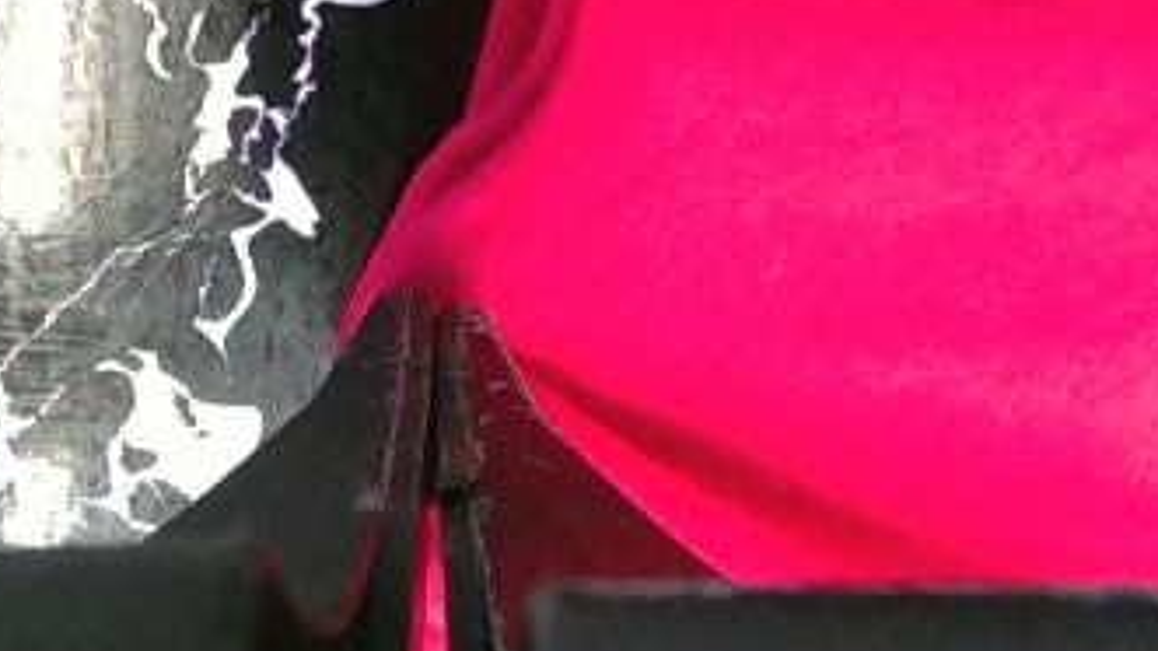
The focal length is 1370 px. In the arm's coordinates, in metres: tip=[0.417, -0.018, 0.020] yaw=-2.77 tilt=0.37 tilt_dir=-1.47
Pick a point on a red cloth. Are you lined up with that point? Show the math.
Red cloth: at (935, 243)
Spot straight below the gripper: (432, 293)
Offset right in the image ≈ 0.056 m
Offset up in the image ≈ 0.008 m
Image right, in the arm's axes = (cos(yaw), sin(yaw)) = (cos(-2.77), sin(-2.77)) = (-0.932, -0.363)
Image up, in the arm's axes = (-sin(yaw), cos(yaw)) = (0.363, -0.932)
Move = offset right × image right + offset up × image up = 0.056 × (-0.932, -0.363) + 0.008 × (0.363, -0.932) = (-0.049, -0.028) m
New position = tip + move = (0.417, -0.018) + (-0.049, -0.028) = (0.368, -0.046) m
Length of the move = √((-0.049)² + (-0.028)²) = 0.056 m
Lined up (within 0.02 m)? 0.056 ≥ 0.02, so no
